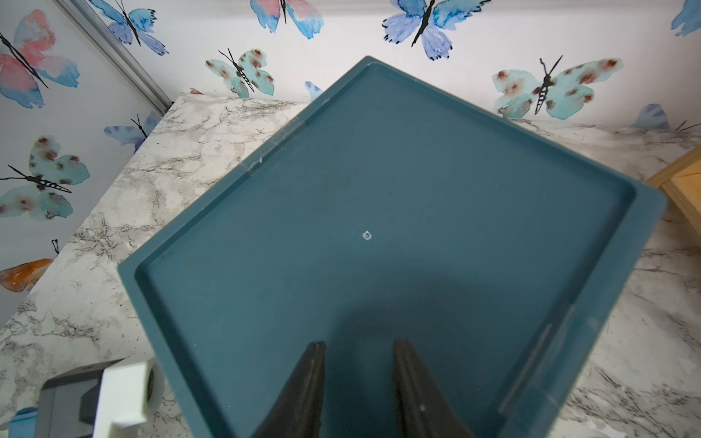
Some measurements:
[request] Quick one: depth of point <628, 182> in millimeters? No need to be exact. Reply in plain English.
[reply] The camera is separated from point <628, 182> by 114 mm.
[request] What's the range from the camera to point <247, 200> in millimeters? No need to be exact. Reply in plain English.
[reply] Point <247, 200> is at a depth of 143 mm.
[request] depth from camera for point <443, 200>
Give it in millimeters. No need to be exact. Reply in plain English.
[reply] Judging by eye, point <443, 200> is 128 mm from the camera.
[request] What's the distance from my viewpoint to point <436, 154> in millimeters? No need to be exact. Reply in plain English.
[reply] Point <436, 154> appears at a camera distance of 141 mm.
[request] Between point <493, 331> and point <292, 136>, how much farther out is the latter in millimeters? No need to be exact. Reply in plain English.
[reply] From the camera, point <292, 136> is more distant than point <493, 331> by 59 mm.
[request] What's the camera's distance to point <303, 302> in millimeters? No need to be exact. Reply in plain English.
[reply] The camera depth at point <303, 302> is 114 mm.
[request] Measure how far point <443, 200> and point <436, 154> are from each other. Give it in millimeters. No need to be exact. Reply in plain English.
[reply] The Euclidean distance from point <443, 200> to point <436, 154> measures 28 mm.
